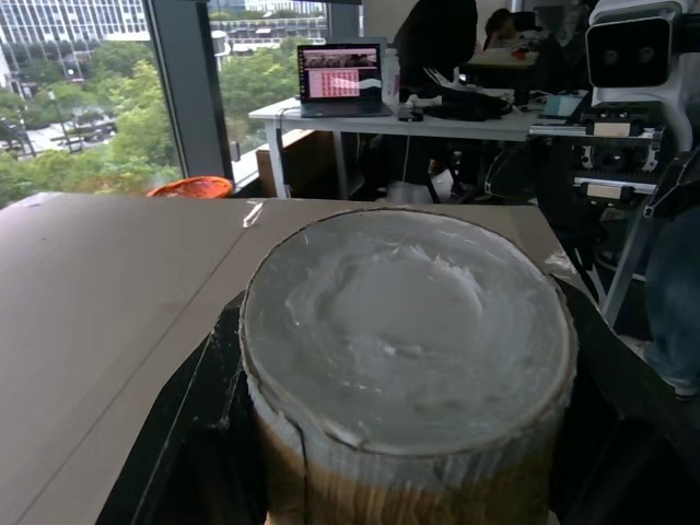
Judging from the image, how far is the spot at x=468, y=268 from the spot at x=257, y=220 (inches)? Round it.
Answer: Around 22 in.
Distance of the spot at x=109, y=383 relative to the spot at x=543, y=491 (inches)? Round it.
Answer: Around 14 in.
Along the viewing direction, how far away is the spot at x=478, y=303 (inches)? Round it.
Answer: Around 3 in.
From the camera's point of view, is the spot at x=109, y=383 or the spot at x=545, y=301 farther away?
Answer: The spot at x=109, y=383.
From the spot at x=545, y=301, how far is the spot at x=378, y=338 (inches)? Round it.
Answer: Around 1 in.
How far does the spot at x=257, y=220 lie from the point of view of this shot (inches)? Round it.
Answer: Around 24 in.
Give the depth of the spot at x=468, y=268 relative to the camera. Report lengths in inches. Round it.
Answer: Around 3 in.
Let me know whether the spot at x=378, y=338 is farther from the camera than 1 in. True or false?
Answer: True.
